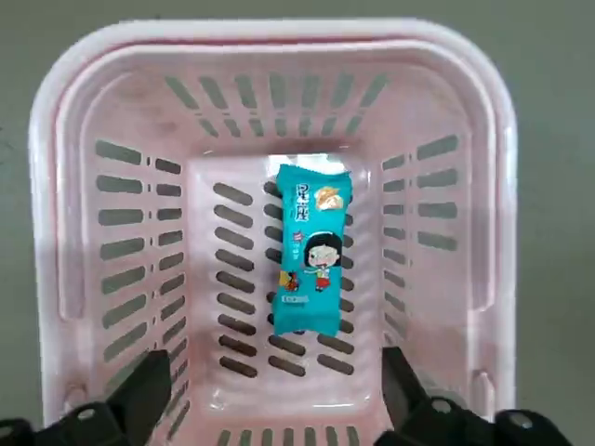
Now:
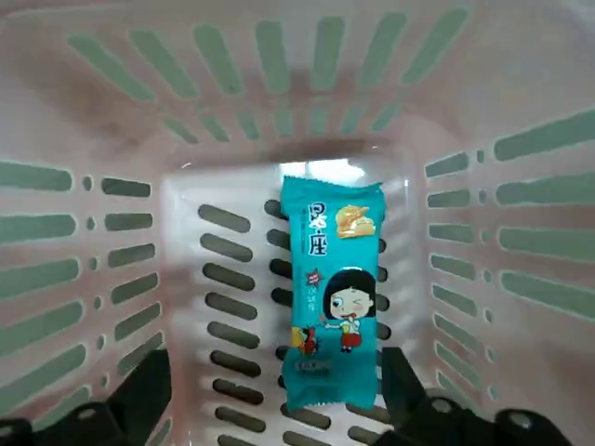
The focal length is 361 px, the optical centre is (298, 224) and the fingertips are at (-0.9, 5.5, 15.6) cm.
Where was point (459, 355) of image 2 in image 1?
[396, 295]
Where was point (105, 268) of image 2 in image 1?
[156, 220]
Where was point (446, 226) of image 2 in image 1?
[392, 205]
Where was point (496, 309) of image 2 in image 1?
[415, 258]
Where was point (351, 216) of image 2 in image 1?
[327, 194]
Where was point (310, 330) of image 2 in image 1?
[294, 274]
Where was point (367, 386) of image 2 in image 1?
[332, 317]
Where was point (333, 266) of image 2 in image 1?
[312, 228]
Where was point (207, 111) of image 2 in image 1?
[231, 117]
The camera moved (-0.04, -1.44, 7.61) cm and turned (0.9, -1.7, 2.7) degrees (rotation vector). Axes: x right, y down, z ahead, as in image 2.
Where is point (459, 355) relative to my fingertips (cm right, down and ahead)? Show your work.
In image 1: (396, 295)
Lens distortion: small
Corrected for the turn = (396, 295) rotated by (-0.9, 1.7, -2.7) degrees = (411, 297)
Disparity in y = 297 − 355 = -58 px
Pixels from centre = 297 − 224 = 73 px
Depth = (focal length × move down − pixels from centre × move ahead) / disparity = (361 × (-1.44) − 73 × 7.61) / (-58) = (-519.84 − 555.53) / (-58) = -1075.37 / (-58) = 18.5 cm
Right of the camera = (x − centre x) × depth / focal length = (459 − 298) × 18.5 / 361 = 8.3 cm
Down from the camera = (y − centre y) × depth / focal length = (355 − 224) × 18.5 / 361 = 6.7 cm
Offset = (right, down, depth) − fingertips = (8.3, 6.7, 18.5) − (-0.9, 5.5, 15.6) = (9.2, 1.2, 2.9) cm
If I closed now, would that point be between the fingertips? no
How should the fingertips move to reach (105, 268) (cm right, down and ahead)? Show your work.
In image 1: (156, 220)
Lens distortion: small
Corrected for the turn = (156, 220) rotated by (-0.9, 1.7, -2.7) degrees = (168, 232)
Disparity in x = 168 − 105 = 63 px
Pixels from centre = 168 − 298 = -130 px
Depth = (focal length × move right − pixels from centre × move ahead) / disparity = (361 × (-0.04) − (-130) × 7.61) / 63 = (-14.44 − (-989.3)) / 63 = 974.86 / 63 = 15.5 cm
Right of the camera = (x − centre x) × depth / focal length = (105 − 298) × 15.5 / 361 = -8.3 cm
Down from the camera = (y − centre y) × depth / focal length = (268 − 224) × 15.5 / 361 = 1.9 cm
Offset = (right, down, depth) − fingertips = (-8.3, 1.9, 15.5) − (-0.9, 5.5, 15.6) = (-7.4, -3.6, -0.1) cm
If I closed now, would that point be between the fingertips? no
